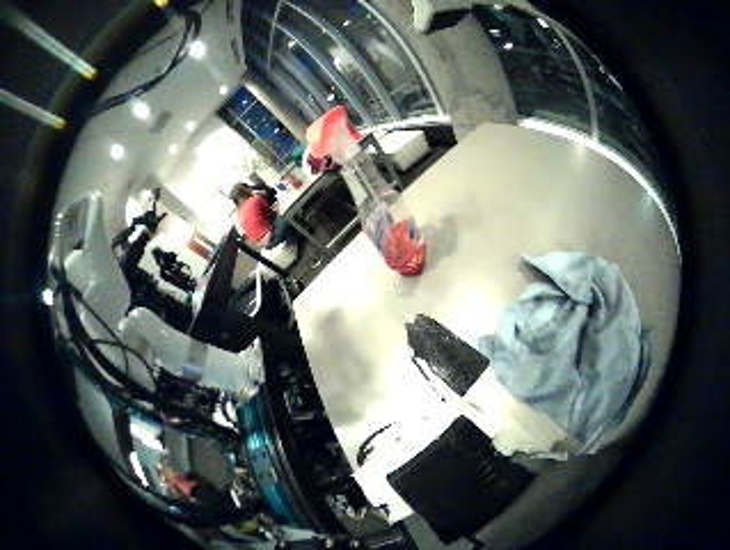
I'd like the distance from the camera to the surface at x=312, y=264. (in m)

That's 1.74m.

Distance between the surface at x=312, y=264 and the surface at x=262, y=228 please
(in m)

~0.71m

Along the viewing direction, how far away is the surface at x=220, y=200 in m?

I'd estimate 4.38m.

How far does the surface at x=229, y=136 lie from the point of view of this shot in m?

3.53m from the camera.

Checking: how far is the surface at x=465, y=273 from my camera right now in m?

I'd estimate 0.27m.

